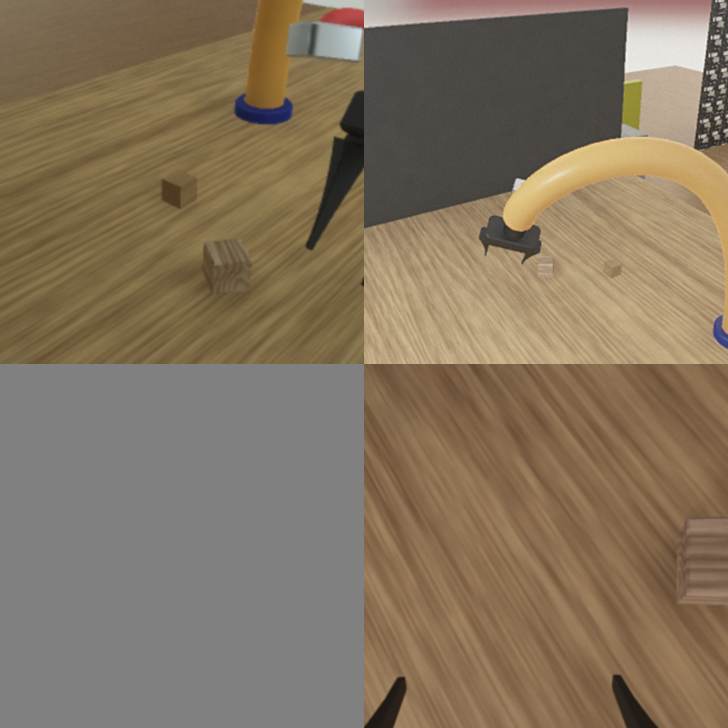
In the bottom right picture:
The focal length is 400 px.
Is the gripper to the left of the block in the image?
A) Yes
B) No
A
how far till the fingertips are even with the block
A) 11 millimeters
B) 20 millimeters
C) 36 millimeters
C
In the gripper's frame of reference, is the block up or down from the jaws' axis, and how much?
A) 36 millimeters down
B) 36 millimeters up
B
